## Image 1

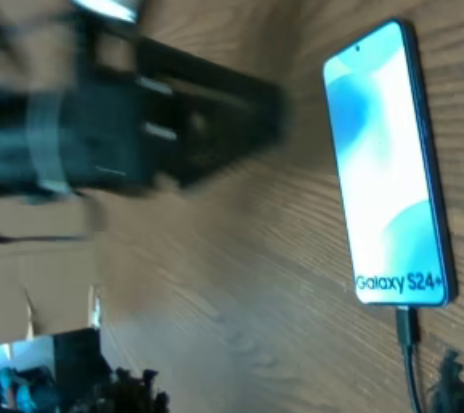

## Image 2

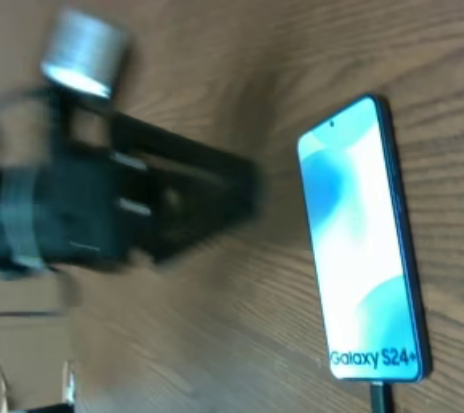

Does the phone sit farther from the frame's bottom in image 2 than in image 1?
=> No.
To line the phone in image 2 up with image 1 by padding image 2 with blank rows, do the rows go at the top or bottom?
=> Bottom.
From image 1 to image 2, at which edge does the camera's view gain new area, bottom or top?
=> Top.
